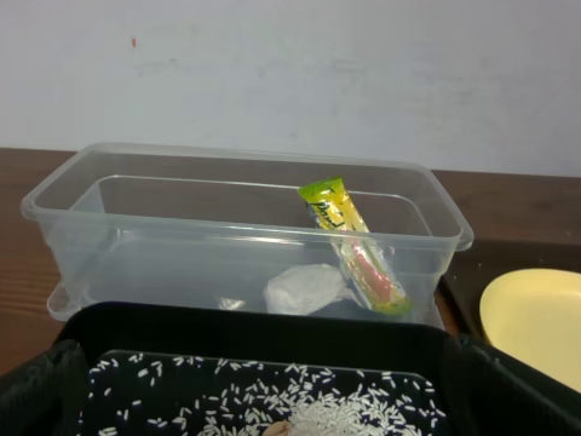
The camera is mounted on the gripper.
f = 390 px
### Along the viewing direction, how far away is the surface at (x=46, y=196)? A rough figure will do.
279 mm

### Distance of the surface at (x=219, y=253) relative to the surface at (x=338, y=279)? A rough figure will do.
93 mm

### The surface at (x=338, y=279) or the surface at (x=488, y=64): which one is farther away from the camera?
the surface at (x=488, y=64)

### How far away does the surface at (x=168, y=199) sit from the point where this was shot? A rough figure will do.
393 mm

